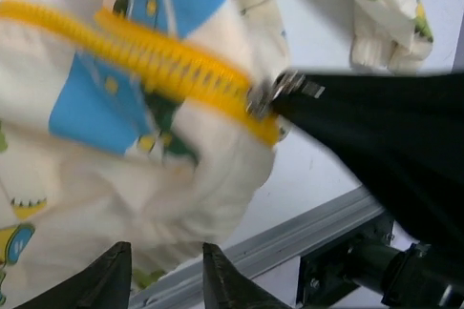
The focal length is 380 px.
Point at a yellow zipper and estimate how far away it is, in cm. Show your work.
Position in the image: (179, 70)
Endpoints: (137, 74), (157, 32)
Apparent size = sqrt((157 - 137)**2 + (74 - 32)**2) = 47 px
Real size ~ 1.5 cm
Distance = focal length * real size / apparent size = 380 * 1.5 / 47 = 12.1 cm
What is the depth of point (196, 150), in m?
0.118
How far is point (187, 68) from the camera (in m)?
0.113
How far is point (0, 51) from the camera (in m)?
0.148
